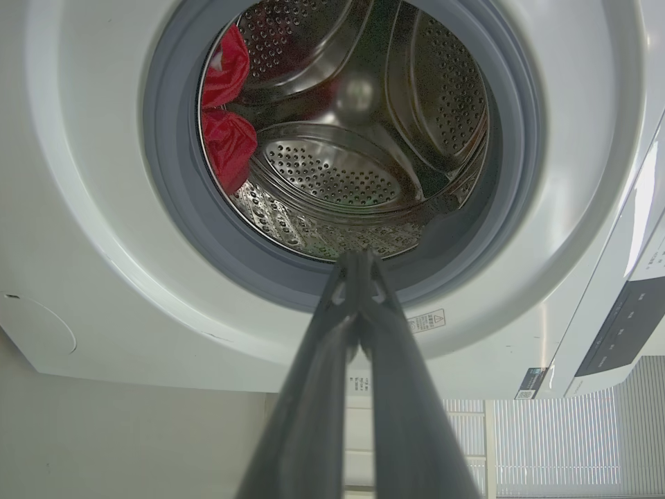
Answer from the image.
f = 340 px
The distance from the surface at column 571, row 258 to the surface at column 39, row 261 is 549 millimeters.
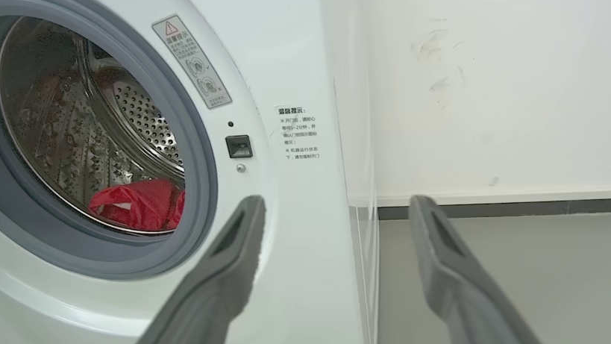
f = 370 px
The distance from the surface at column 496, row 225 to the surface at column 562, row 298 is 264 millimeters.
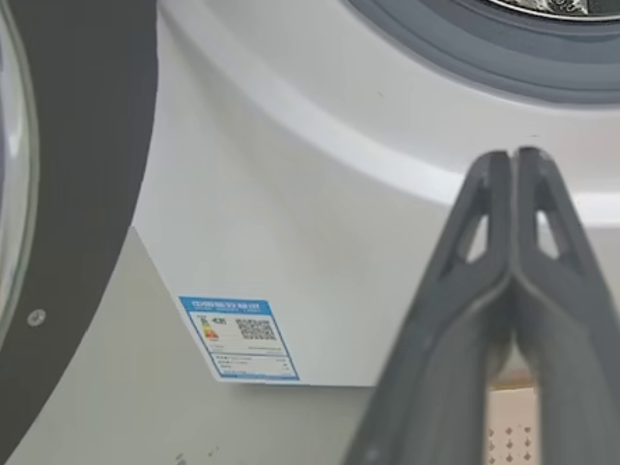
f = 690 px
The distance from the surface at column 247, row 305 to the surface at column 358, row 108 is 199 millimeters.
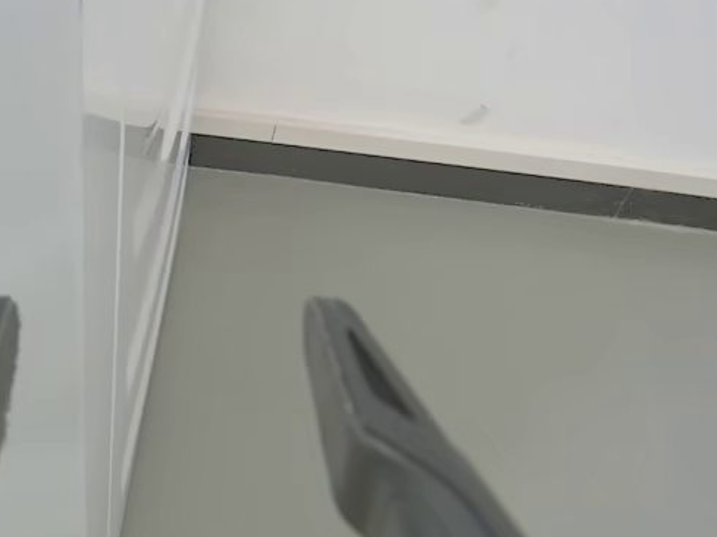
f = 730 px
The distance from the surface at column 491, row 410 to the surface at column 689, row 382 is 207 millimeters.
